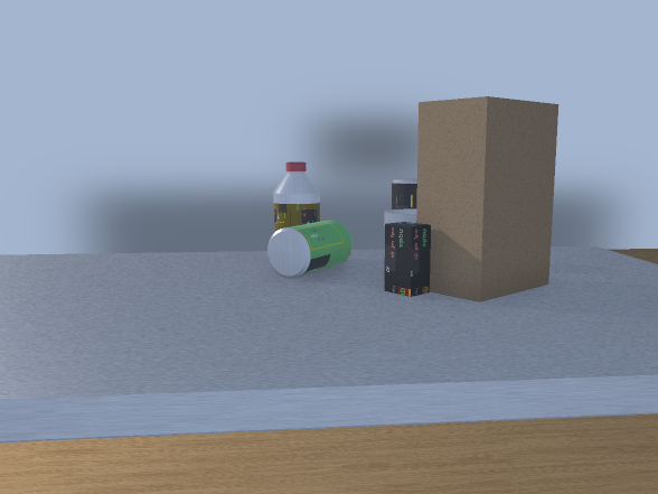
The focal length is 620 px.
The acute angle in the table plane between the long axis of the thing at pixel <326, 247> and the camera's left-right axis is 60°.
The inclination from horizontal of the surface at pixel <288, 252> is 90°.
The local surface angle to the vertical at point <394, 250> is 0°.
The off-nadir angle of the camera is 82°.
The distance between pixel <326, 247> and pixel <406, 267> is 6.2 in.
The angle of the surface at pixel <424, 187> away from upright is 0°.
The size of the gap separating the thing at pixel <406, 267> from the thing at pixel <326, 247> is 4.3 in.
